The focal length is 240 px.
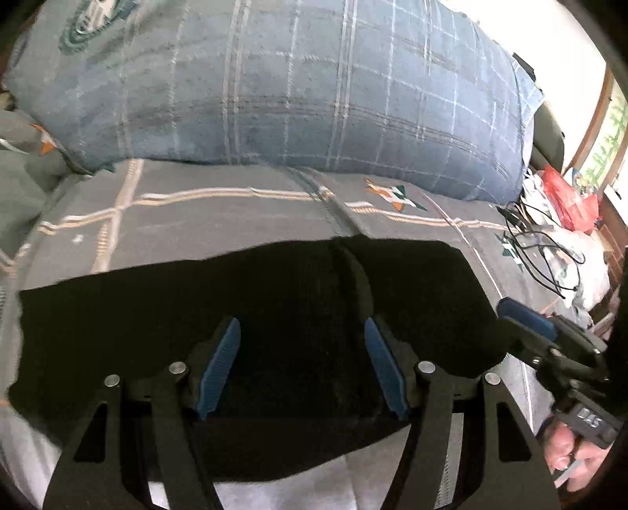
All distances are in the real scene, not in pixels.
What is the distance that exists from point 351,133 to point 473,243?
250 millimetres

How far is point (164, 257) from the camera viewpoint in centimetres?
17.7

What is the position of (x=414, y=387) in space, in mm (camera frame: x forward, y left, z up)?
(66, -37, -43)

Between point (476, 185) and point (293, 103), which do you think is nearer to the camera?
point (293, 103)

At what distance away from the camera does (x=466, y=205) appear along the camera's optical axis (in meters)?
0.421

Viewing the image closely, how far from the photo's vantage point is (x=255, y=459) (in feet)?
0.280

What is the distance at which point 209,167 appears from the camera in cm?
30.4

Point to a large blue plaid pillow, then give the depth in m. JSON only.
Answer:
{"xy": [314, 90], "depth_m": 0.280}

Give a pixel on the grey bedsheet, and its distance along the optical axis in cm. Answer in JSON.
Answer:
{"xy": [219, 219], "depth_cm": 22.0}

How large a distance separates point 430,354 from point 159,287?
18.3cm

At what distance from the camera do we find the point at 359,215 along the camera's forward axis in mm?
263

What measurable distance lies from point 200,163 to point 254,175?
89 millimetres

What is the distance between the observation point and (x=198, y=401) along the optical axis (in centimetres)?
6.0

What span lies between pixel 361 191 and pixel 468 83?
1.188 feet

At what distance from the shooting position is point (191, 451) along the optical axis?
0.134 feet

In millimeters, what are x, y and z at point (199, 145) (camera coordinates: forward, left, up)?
(288, 144, 154)

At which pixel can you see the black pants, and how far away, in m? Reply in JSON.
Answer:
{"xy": [274, 314], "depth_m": 0.136}

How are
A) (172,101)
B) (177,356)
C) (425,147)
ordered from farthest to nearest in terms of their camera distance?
(425,147), (172,101), (177,356)

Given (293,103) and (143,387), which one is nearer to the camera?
(143,387)

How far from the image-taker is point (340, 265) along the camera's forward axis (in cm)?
16.2
